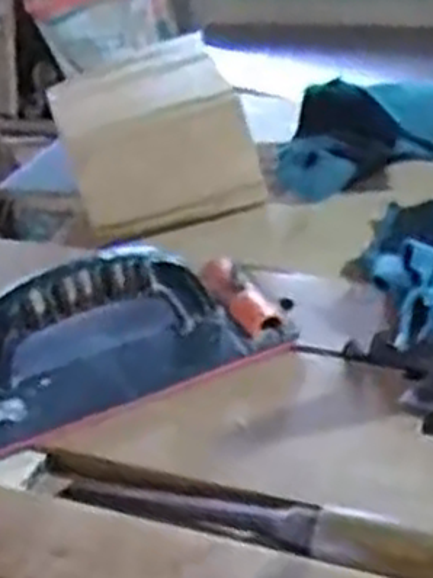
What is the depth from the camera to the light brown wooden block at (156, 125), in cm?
80.5
